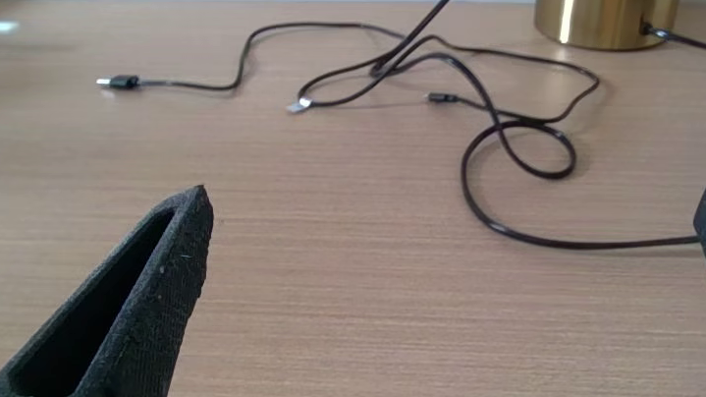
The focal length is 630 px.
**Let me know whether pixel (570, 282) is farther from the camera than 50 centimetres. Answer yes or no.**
no

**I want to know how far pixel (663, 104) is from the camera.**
44.0 centimetres

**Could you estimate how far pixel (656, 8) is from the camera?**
49.1 centimetres

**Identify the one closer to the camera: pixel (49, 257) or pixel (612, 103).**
pixel (49, 257)

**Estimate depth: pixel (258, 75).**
50.4 centimetres

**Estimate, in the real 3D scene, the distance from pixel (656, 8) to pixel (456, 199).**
26.6 centimetres

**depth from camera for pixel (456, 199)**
36.4 centimetres

